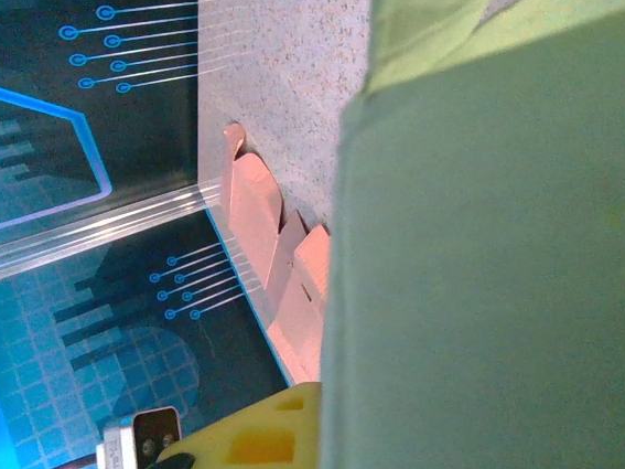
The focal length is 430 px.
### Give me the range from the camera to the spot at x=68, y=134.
56.4 centimetres

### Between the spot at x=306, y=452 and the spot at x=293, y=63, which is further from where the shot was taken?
the spot at x=293, y=63

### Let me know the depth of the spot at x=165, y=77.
55.0 centimetres

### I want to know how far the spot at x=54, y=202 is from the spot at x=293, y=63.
54.7 centimetres

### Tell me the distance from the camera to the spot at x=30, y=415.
66.7 centimetres

